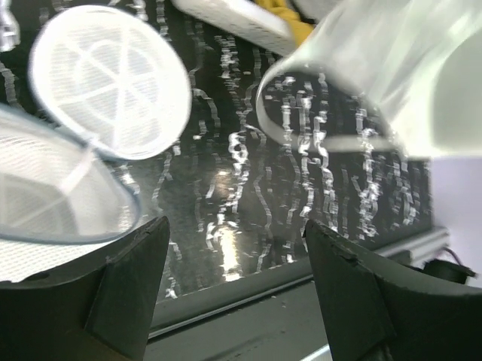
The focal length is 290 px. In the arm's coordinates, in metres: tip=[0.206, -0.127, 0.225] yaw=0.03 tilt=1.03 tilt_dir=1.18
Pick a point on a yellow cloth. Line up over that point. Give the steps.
Yellow cloth: at (302, 29)
Where the gripper would land: (134, 204)
Error right in the picture: about 0.143 m
Error up in the picture: about 0.190 m
Picture right, in the arm's axes = (cos(yaw), sin(yaw)) = (cos(0.03), sin(0.03)) = (1.000, 0.030)
Picture up, in the arm's axes = (-sin(yaw), cos(yaw)) = (-0.030, 1.000)
Move = error right * picture right + error up * picture up = 0.143 * (1.000, 0.030) + 0.190 * (-0.030, 1.000) = (0.137, 0.194) m
Goal = tip + move = (0.206, -0.127) + (0.137, 0.194) = (0.343, 0.067) m
Distance to move = sqrt(0.137^2 + 0.194^2) = 0.237 m
Lined up before moving (within 0.02 m)? 0.237 >= 0.02, so no
